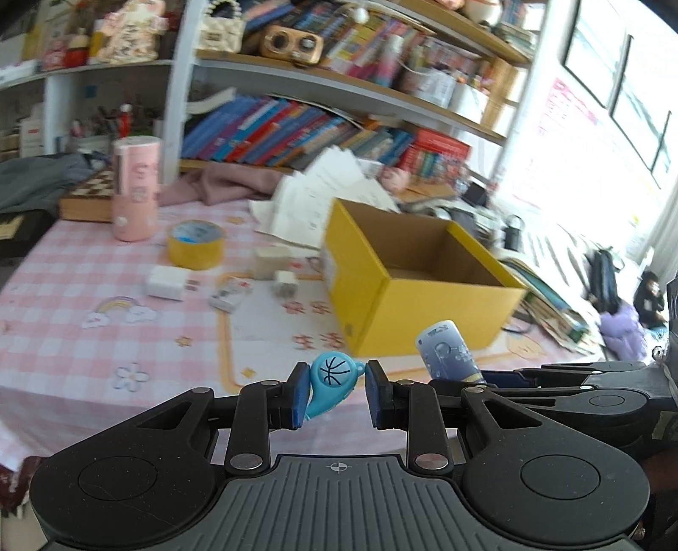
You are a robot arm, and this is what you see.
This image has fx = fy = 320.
**Question:** Give me the direct distance from the spot at pixel column 216, row 316 to the spot at pixel column 84, row 190. Use m. Leave out the unit.
**Answer:** 0.423

**Question:** I'm checking: the spot at pixel column 414, row 131 further than 0.6 meters from the camera?
**Answer:** yes

**Question:** Say the depth of the spot at pixel column 332, row 263. Use m. Leave out the unit.
**Answer:** 0.468

**Question:** With the spot at pixel column 330, row 364 as zero, what's the depth of the spot at pixel column 216, row 316 (m)? Leave out the unit.
**Answer:** 0.232

**Question:** So which is further, the spot at pixel column 84, row 190 or the spot at pixel column 373, row 353?
**Answer:** spot at pixel column 84, row 190

**Question:** camera to the spot at pixel column 265, row 53 distance pls
Use m. Leave out the unit.
**Answer:** 0.559

